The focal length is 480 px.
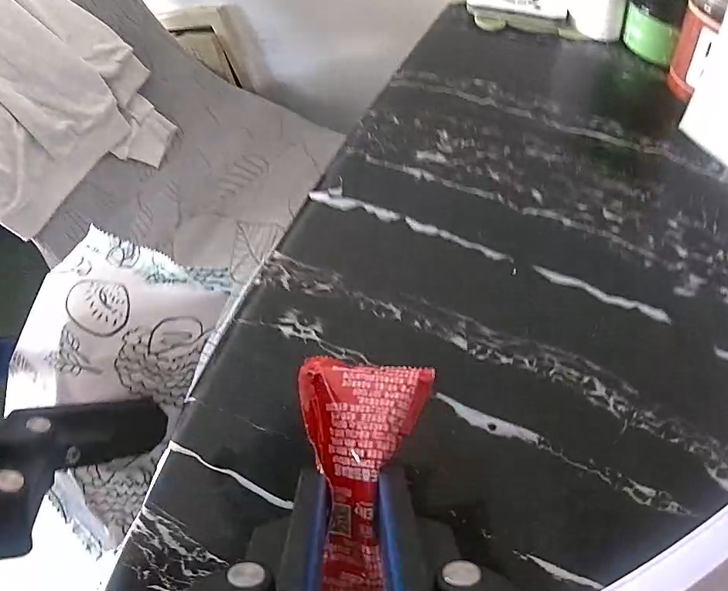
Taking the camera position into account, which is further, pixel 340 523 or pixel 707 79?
pixel 707 79

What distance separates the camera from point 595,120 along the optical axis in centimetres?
31.7

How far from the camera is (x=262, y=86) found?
854 millimetres

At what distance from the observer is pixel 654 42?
12.73 inches

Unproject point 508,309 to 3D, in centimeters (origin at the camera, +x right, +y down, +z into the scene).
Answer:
(8.1, 0.7, 25.9)

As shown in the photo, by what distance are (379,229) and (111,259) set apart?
19.0cm

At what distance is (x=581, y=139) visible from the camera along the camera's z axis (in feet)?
1.015

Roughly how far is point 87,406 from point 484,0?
1.507ft

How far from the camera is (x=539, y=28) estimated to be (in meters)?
0.377

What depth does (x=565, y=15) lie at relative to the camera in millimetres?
361

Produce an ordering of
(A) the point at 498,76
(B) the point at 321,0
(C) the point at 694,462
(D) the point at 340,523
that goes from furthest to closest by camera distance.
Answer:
(B) the point at 321,0 → (A) the point at 498,76 → (C) the point at 694,462 → (D) the point at 340,523

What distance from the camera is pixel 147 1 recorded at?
2.430 ft

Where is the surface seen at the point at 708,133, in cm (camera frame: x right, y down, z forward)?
(26.3, -13.4, 28.1)

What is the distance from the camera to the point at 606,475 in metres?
0.207

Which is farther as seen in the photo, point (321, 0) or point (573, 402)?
point (321, 0)

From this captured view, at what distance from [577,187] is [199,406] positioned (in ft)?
0.909

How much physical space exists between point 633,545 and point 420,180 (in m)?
0.255

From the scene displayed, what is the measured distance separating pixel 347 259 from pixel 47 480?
22.2cm

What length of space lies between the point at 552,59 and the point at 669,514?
35.9 cm

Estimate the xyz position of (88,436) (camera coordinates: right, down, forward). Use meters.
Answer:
(-0.071, 0.035, 0.104)

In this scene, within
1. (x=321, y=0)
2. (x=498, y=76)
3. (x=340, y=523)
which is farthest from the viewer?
(x=321, y=0)

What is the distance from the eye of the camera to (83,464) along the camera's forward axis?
0.333ft

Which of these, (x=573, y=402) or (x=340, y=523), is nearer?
(x=340, y=523)
